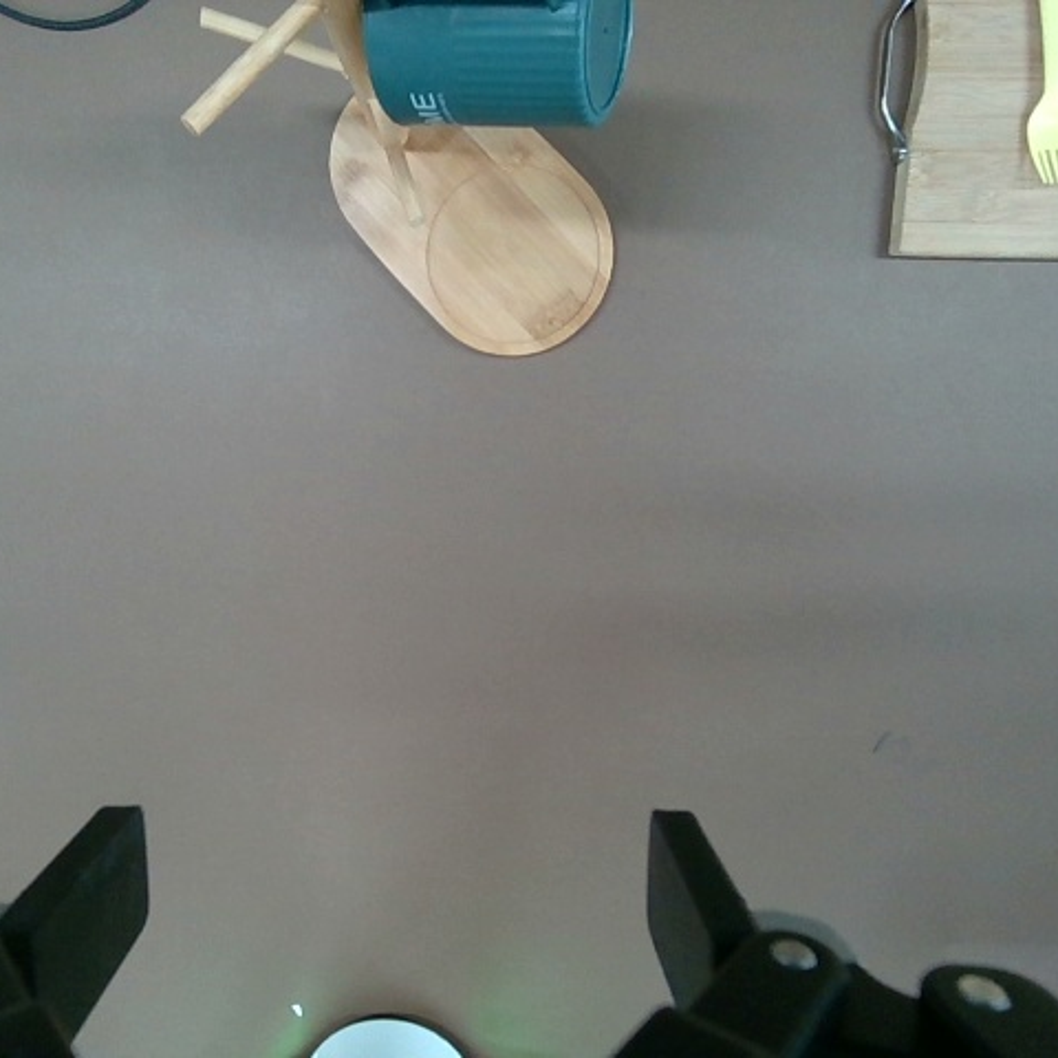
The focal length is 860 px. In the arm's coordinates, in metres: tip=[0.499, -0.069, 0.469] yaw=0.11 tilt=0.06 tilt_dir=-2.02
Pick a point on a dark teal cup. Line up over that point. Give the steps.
Dark teal cup: pixel (450, 60)
Where the gripper would land: (457, 532)
Gap right in the image ≈ 0.006 m
Gap up in the image ≈ 0.232 m
Image right, in the arm's axes = (cos(yaw), sin(yaw)) = (cos(0.11), sin(0.11)) = (0.994, 0.110)
Image up, in the arm's axes = (-sin(yaw), cos(yaw)) = (-0.110, 0.994)
Move = gap right * image right + gap up * image up = 0.006 * (0.994, 0.110) + 0.232 * (-0.110, 0.994) = (-0.020, 0.231) m
Target = tip + move = (0.499, -0.069) + (-0.020, 0.231) = (0.479, 0.162) m
Length of the move = sqrt((-0.020)^2 + 0.231^2) = 0.232 m
Already lined up (within 0.02 m)? 0.232 >= 0.02, so no
